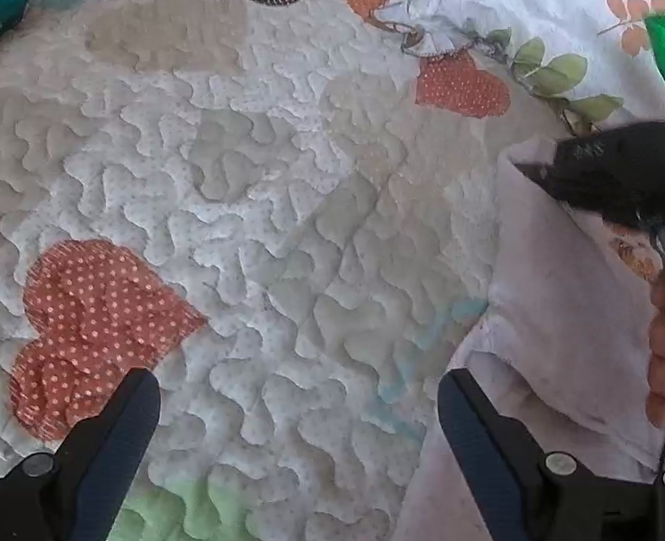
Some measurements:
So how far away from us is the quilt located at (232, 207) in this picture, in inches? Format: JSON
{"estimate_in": 8}
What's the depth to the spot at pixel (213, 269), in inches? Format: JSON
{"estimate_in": 8}
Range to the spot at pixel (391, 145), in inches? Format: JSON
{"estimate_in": 11}
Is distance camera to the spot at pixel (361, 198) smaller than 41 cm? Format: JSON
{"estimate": true}
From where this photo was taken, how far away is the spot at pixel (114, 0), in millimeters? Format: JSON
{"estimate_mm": 256}
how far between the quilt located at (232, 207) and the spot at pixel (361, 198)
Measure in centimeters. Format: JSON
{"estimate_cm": 7}
